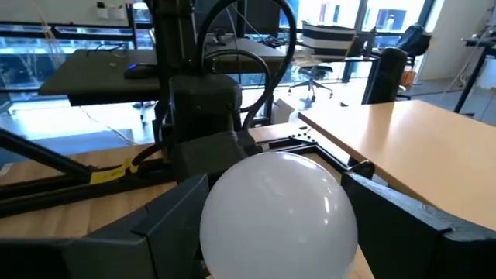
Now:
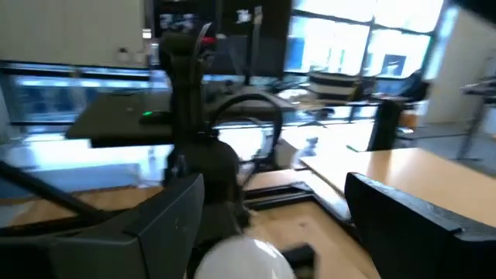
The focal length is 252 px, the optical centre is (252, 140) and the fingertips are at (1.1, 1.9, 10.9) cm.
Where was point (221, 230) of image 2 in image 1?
[228, 162]
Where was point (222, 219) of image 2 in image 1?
[228, 151]
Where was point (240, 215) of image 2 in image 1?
[247, 145]
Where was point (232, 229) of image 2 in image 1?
[239, 157]
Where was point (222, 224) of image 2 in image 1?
[228, 156]
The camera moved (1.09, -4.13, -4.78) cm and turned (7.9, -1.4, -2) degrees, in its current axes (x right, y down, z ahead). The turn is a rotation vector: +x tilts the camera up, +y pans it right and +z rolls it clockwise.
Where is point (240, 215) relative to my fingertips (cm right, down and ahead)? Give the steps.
In image 1: (247, 145)
Lens distortion: small
Without the rotation = (247, 145) rotated by (-7.9, 1.4, 2) degrees = (252, 180)
Disparity in y = 180 - 215 = -35 px
Pixels from centre = 180 - 140 = 40 px
Depth = (focal length · move down - pixels from centre · move ahead) / disparity = (252 · (-4.13) - 40 · (-4.78)) / (-35) = (-1040.76 - (-191.2)) / (-35) = -849.56 / (-35) = 24.3 cm
Right of the camera = (x - centre x) · depth / focal length = (240 - 252) · 24.3 / 252 = -1.2 cm
Down from the camera = (y - centre y) · depth / focal length = (215 - 140) · 24.3 / 252 = 7.2 cm
From the fingertips = (right, down, depth) - fingertips = (-1.2, 7.2, 24.3) - (1.1, 1.9, 10.9) = (-2.3, 5.3, 13.4) cm
Would the fingertips close on that exact spot? no
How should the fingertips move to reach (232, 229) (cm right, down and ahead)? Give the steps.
In image 1: (239, 157)
Lens distortion: small
Without the rotation = (239, 157) rotated by (-7.9, 1.4, 2) degrees = (244, 192)
Disparity in y = 192 - 229 = -37 px
Pixels from centre = 192 - 140 = 52 px
Depth = (focal length · move down - pixels from centre · move ahead) / disparity = (252 · (-4.13) - 52 · (-4.78)) / (-37) = (-1040.76 - (-248.56)) / (-37) = -792.2 / (-37) = 21.4 cm
Right of the camera = (x - centre x) · depth / focal length = (232 - 252) · 21.4 / 252 = -1.7 cm
Down from the camera = (y - centre y) · depth / focal length = (229 - 140) · 21.4 / 252 = 7.6 cm
From the fingertips = (right, down, depth) - fingertips = (-1.7, 7.6, 21.4) - (1.1, 1.9, 10.9) = (-2.8, 5.7, 10.5) cm
Would the fingertips close on that exact spot? no
